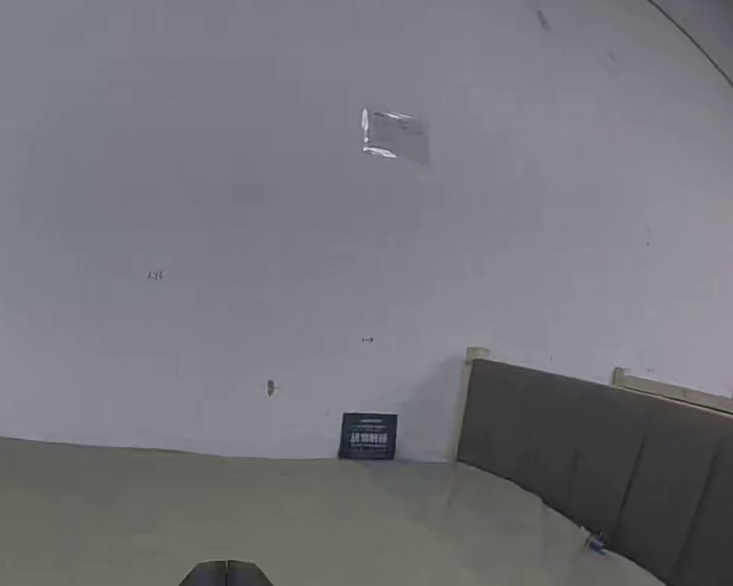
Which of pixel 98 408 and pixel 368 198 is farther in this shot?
pixel 368 198

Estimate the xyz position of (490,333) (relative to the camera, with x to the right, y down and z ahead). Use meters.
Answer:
(0.413, 0.120, 1.420)

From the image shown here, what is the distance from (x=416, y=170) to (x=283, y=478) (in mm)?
977

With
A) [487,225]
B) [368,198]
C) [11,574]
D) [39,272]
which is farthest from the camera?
[487,225]

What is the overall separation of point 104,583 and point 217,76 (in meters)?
1.270

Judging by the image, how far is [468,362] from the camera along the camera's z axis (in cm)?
133.6

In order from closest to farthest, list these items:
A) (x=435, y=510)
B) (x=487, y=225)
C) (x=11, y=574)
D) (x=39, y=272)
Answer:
(x=11, y=574) < (x=435, y=510) < (x=39, y=272) < (x=487, y=225)

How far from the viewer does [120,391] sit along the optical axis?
3.255ft

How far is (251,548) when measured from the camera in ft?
1.882

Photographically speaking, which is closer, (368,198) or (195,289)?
(195,289)

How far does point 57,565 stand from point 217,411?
703 millimetres

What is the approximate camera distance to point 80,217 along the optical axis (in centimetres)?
98.0

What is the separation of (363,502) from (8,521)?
0.684 m

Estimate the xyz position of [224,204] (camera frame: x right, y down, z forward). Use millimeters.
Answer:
(-373, -251, 1129)

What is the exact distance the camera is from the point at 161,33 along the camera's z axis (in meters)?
1.086

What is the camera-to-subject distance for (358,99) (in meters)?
1.294

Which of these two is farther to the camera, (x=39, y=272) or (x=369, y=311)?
(x=369, y=311)

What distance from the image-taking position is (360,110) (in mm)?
1293

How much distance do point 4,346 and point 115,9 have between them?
3.616 ft

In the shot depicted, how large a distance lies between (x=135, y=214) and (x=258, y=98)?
19.48 inches

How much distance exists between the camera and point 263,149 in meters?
1.177

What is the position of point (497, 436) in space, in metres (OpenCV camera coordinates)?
(0.362, 0.357, 1.095)

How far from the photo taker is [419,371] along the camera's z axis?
1321 millimetres
